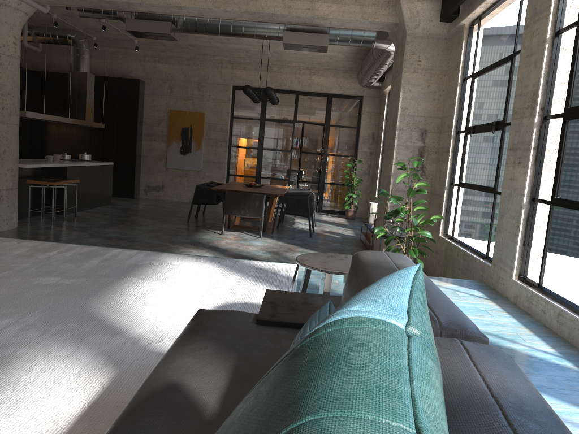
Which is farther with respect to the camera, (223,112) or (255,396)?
(223,112)

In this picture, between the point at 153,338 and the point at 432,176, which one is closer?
the point at 153,338

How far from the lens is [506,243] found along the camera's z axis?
4142 mm

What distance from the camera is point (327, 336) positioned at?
609 mm

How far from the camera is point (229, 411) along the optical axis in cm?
117

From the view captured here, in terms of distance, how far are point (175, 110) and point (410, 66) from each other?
789cm

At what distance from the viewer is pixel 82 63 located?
10279 mm

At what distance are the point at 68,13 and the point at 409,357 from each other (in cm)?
1090

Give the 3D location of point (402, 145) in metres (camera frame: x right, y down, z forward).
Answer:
(1.51, -0.95, 6.66)

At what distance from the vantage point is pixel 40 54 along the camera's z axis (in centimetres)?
1295

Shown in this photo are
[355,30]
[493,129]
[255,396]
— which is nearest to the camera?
[255,396]

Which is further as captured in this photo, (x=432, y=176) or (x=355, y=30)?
(x=355, y=30)

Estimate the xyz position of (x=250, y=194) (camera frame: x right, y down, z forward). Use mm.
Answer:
(-665, -393, 8613)

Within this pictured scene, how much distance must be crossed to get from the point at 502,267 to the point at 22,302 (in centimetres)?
356

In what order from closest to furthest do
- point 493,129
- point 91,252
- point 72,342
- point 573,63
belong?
point 72,342 < point 573,63 < point 91,252 < point 493,129

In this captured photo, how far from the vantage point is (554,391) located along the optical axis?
2349 millimetres

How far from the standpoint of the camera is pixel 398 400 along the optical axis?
1.48 feet

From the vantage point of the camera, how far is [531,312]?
3607 mm

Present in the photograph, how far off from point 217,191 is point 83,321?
6.97 metres

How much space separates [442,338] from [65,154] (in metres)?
10.7

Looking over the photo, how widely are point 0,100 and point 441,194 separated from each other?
6.16 metres

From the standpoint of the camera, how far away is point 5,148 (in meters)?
7.21

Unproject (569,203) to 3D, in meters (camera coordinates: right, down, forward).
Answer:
(1.86, -0.09, 3.34)
